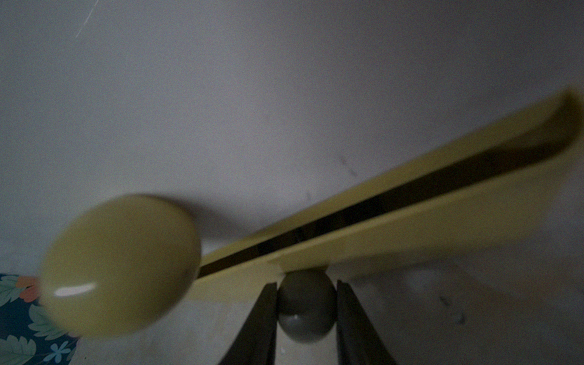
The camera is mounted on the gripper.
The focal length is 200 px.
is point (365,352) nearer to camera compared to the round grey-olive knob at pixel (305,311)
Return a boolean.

True

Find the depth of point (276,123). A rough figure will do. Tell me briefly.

It's 4 centimetres away.

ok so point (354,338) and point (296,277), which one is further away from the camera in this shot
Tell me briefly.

I'd go with point (296,277).

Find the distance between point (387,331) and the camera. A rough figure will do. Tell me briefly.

Estimated at 10 centimetres.

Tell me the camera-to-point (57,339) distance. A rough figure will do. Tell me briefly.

40 centimetres.

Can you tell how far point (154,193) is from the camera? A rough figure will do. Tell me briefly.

Roughly 5 centimetres.

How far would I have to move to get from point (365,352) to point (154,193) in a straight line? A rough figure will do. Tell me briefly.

roughly 7 centimetres

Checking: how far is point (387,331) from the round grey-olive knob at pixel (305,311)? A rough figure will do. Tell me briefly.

~5 centimetres

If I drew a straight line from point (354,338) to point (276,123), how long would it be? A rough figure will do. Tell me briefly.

Just about 7 centimetres.

